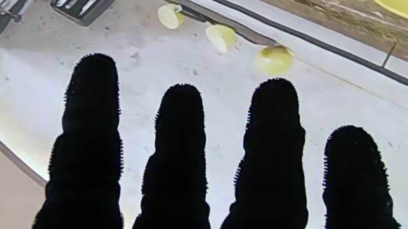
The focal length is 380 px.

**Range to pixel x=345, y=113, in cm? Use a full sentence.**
The camera is separated from pixel x=345, y=113 by 45.1 centimetres.

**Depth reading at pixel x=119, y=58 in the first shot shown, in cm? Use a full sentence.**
Relative to the camera, pixel x=119, y=58 in the first shot shown sits at a depth of 53.4 centimetres.

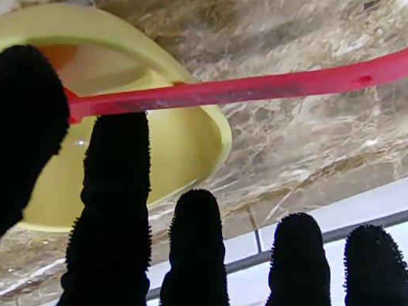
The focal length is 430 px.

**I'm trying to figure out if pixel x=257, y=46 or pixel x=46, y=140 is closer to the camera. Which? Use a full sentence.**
Looking at pixel x=257, y=46 and pixel x=46, y=140, what sits nearer the lens is pixel x=46, y=140.

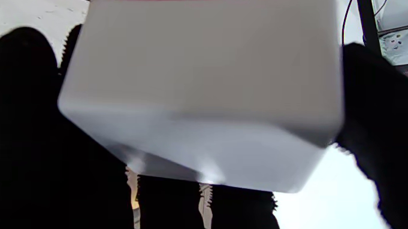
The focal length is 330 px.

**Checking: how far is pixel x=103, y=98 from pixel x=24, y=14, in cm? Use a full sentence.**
The straight-line distance between pixel x=103, y=98 and pixel x=24, y=14 is 55.4 centimetres.

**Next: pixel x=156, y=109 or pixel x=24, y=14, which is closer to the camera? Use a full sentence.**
In the comparison between pixel x=156, y=109 and pixel x=24, y=14, the closer to the camera is pixel x=156, y=109.

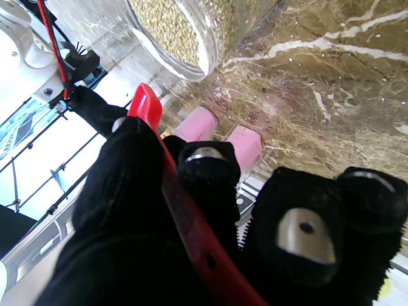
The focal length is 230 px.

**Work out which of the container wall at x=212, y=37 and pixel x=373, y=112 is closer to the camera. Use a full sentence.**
Looking at the container wall at x=212, y=37 and pixel x=373, y=112, what sits nearer the lens is the container wall at x=212, y=37.

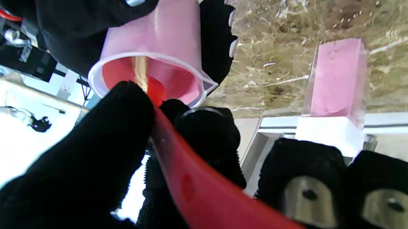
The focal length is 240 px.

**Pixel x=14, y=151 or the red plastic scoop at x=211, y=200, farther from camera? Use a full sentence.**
Measured from the camera, the farther of pixel x=14, y=151 and the red plastic scoop at x=211, y=200 is pixel x=14, y=151.

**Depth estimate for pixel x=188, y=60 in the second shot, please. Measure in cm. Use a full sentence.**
From where the picture was taken, pixel x=188, y=60 in the second shot is about 17.1 centimetres away.

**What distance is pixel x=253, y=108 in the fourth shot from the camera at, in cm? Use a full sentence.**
The scene depth at pixel x=253, y=108 in the fourth shot is 32.7 centimetres.

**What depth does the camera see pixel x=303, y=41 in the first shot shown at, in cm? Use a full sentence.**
From the look of it, pixel x=303, y=41 in the first shot shown is 49.4 centimetres from the camera.

